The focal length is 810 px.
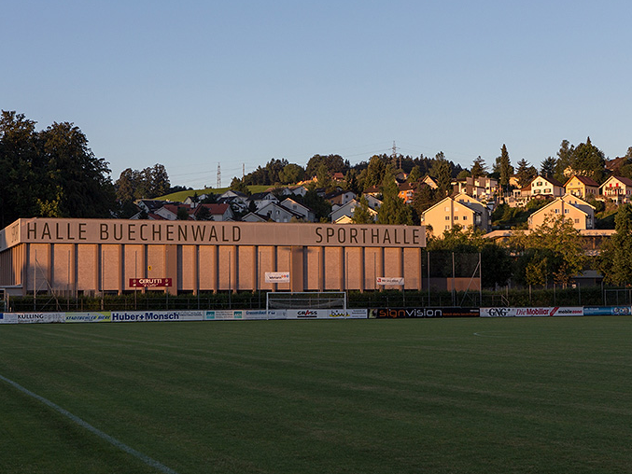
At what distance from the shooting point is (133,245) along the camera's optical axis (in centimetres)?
7910

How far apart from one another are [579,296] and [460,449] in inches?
2597

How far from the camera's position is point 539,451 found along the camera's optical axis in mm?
10710

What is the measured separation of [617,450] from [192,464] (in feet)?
18.4

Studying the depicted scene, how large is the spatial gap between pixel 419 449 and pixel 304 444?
162 cm

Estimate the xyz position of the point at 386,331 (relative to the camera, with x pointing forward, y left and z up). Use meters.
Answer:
(42.72, -3.70, -5.01)

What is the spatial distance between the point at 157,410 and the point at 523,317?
5249 cm

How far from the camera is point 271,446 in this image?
1130cm

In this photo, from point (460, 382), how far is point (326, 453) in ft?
27.9

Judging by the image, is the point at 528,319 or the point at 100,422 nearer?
the point at 100,422

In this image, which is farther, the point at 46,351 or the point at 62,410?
the point at 46,351

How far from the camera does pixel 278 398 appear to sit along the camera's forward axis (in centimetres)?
1608

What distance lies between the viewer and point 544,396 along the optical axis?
16114 millimetres

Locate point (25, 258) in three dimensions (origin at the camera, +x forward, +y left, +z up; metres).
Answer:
(74.73, 26.51, -2.01)

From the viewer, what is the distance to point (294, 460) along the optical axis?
34.0 ft

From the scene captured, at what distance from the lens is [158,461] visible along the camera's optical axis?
1032 cm

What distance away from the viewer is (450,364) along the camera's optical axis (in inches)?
910

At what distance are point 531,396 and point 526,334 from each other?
77.5 feet

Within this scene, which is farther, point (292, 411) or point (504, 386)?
point (504, 386)

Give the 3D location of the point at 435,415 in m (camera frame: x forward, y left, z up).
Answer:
(13.81, -2.04, -3.06)

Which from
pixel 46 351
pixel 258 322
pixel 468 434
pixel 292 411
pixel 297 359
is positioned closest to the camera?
pixel 468 434

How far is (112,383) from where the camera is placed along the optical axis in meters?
19.1

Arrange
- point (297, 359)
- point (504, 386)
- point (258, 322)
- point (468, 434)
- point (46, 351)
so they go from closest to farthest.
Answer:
point (468, 434), point (504, 386), point (297, 359), point (46, 351), point (258, 322)
